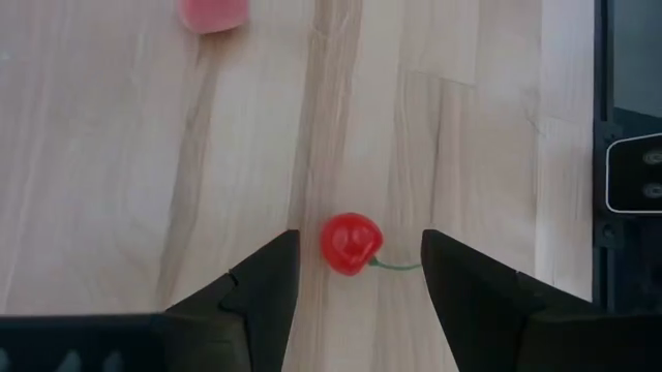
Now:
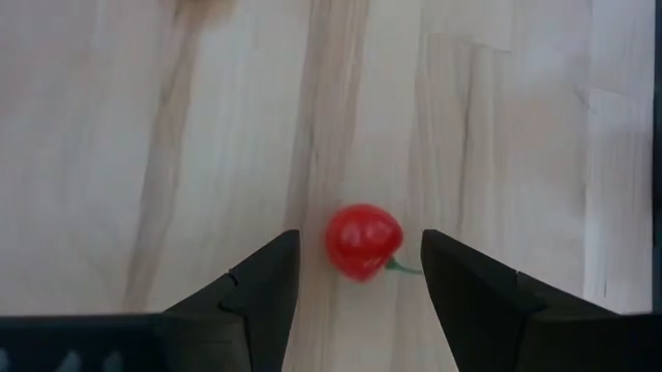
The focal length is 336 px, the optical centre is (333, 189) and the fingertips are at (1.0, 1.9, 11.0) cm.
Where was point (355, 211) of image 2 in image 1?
[344, 218]
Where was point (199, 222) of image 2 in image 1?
[217, 226]
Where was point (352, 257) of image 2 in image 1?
[341, 255]
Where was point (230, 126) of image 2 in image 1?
[242, 149]
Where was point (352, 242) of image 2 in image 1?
[342, 244]
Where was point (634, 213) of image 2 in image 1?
[577, 219]
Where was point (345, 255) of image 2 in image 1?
[336, 253]
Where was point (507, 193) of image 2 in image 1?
[470, 203]
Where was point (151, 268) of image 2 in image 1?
[178, 263]
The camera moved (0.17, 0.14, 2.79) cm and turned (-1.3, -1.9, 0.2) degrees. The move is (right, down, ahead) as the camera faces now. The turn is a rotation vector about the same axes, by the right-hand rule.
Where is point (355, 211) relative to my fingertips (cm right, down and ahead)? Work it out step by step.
Same point in image 1: (344, 218)
Lens distortion: small
Without the rotation = (344, 218) rotated by (1.3, 1.9, -0.2) degrees = (355, 210)
Parallax in y = 210 − 211 = -1 px, too small to triangulate
Depth ≈ 11.6 cm
Right of the camera = (x − centre x) × depth / focal length = (355 − 333) × 11.6 / 336 = 0.8 cm
Down from the camera = (y − centre y) × depth / focal length = (211 − 189) × 11.6 / 336 = 0.8 cm
From the fingertips = (right, down, depth) − fingertips = (0.8, 0.8, 11.6) − (1.0, 1.9, 11.0) = (-0.2, -1.1, 0.6) cm
Would closing now pinch that exact spot? maybe
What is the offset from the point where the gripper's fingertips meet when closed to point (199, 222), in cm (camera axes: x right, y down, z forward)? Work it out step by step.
Same point in image 1: (217, 226)
Lens distortion: small
Without the rotation = (217, 226) rotated by (1.3, 1.9, -0.2) degrees = (230, 218)
Parallax in x = 230 − 199 = 31 px
Pixels from centre = 230 − 333 = -103 px
Depth = (focal length × move right − pixels from centre × move ahead) / parallax = (336 × 0.17 − (-103) × 2.79) / 31 = (57.12 − (-287.37)) / 31 = 344.49 / 31 = 11.1 cm
Right of the camera = (x − centre x) × depth / focal length = (199 − 333) × 11.1 / 336 = -4.4 cm
Down from the camera = (y − centre y) × depth / focal length = (222 − 189) × 11.1 / 336 = 1.1 cm
From the fingertips = (right, down, depth) − fingertips = (-4.4, 1.1, 11.1) − (1.0, 1.9, 11.0) = (-5.4, -0.8, 0.1) cm
Would closing now pinch that exact spot? no
